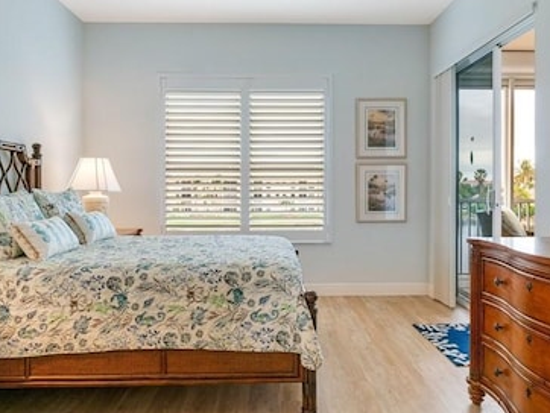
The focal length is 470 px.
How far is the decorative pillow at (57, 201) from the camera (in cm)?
335.2
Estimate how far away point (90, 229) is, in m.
3.234
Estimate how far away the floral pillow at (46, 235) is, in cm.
257.4
